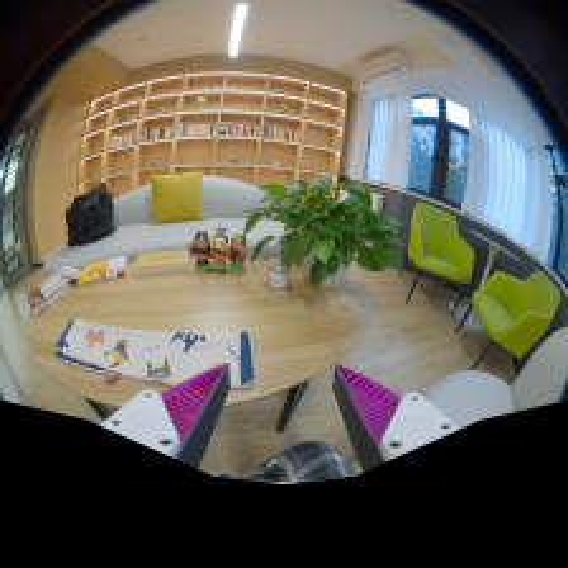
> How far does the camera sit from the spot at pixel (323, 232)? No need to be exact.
around 20 inches
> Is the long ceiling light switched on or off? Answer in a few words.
Switched on
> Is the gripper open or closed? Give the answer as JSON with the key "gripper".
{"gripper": "open"}
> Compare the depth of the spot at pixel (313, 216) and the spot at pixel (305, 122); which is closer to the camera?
the spot at pixel (313, 216)
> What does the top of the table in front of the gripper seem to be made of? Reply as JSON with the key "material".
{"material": "wood"}
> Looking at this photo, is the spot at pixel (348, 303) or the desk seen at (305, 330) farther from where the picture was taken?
the spot at pixel (348, 303)
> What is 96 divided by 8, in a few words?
Twelve
